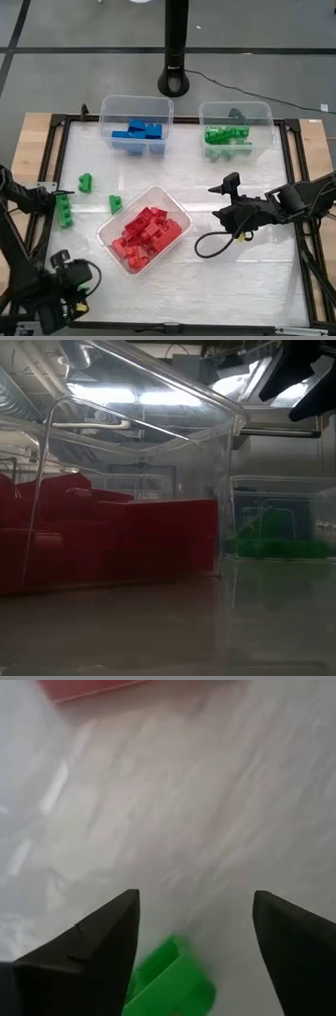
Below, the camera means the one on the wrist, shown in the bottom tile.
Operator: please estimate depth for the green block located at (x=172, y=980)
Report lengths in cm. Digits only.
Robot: 16.2
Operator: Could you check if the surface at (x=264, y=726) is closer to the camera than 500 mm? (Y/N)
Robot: Y.
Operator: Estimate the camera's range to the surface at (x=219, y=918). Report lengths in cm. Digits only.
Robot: 19.2
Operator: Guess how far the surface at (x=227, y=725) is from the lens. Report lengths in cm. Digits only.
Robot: 19.5
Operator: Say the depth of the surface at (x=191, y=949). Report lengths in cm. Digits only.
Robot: 19.1
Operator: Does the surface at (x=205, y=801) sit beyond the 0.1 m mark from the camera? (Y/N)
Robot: Y.
